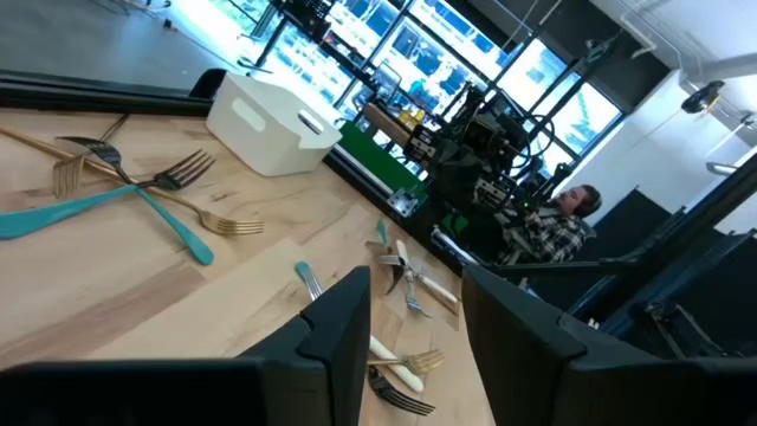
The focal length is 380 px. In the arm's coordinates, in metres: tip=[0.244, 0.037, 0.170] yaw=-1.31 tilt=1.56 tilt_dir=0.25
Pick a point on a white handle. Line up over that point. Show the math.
White handle: at (382, 353)
Spot straight below the gripper: below the picture
Offset right in the picture: about 0.121 m
Offset up in the picture: about 0.215 m
Picture right, in the arm's axes = (cos(yaw), sin(yaw)) = (cos(-1.31), sin(-1.31)) = (0.258, -0.966)
Picture up, in the arm's axes = (-sin(yaw), cos(yaw)) = (0.966, 0.258)
Move = offset right * picture right + offset up * picture up = 0.121 * (0.258, -0.966) + 0.215 * (0.966, 0.258) = (0.239, -0.061) m
Goal = tip + move = (0.244, 0.037) + (0.239, -0.061) = (0.483, -0.024) m
Length of the move = sqrt(0.239^2 + (-0.061)^2) = 0.247 m
Lined up already (within 0.02 m)? 0.247 >= 0.02, so no
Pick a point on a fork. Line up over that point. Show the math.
Fork: at (421, 362)
Spot straight below the gripper: below the picture
Offset right in the picture: about 0.180 m
Offset up in the picture: about 0.248 m
Picture right, in the arm's axes = (cos(yaw), sin(yaw)) = (cos(-1.31), sin(-1.31)) = (0.258, -0.966)
Picture up, in the arm's axes = (-sin(yaw), cos(yaw)) = (0.966, 0.258)
Move = offset right * picture right + offset up * picture up = 0.180 * (0.258, -0.966) + 0.248 * (0.966, 0.258) = (0.286, -0.110) m
Goal = tip + move = (0.244, 0.037) + (0.286, -0.110) = (0.530, -0.073) m
Length of the move = sqrt(0.286^2 + (-0.110)^2) = 0.306 m
Lined up already (within 0.02 m)? 0.306 >= 0.02, so no
